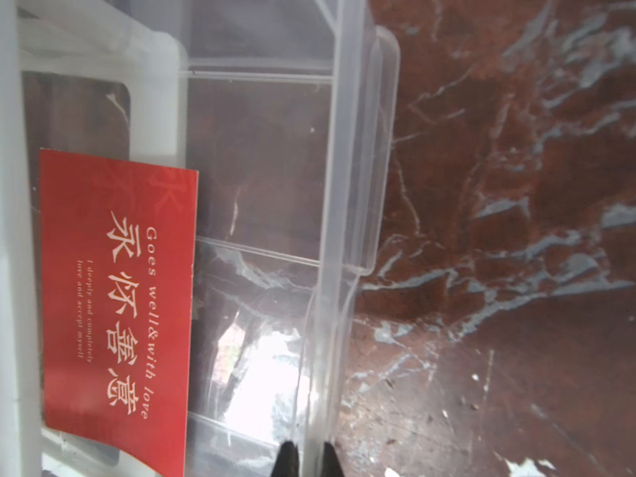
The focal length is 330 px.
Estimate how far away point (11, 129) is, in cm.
8.5
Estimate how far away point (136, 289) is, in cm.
15.0
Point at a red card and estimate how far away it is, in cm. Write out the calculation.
Location: (116, 207)
Opposite edges: (106, 443), (119, 161)
Span in the image = sqrt((119 - 106)^2 + (443 - 161)^2) = 282 px
Physical span ≈ 13.4 cm
Distance = focal length * physical span / span in the image = 330 * 13.4 / 282 = 15.7 cm
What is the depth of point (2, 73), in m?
0.081
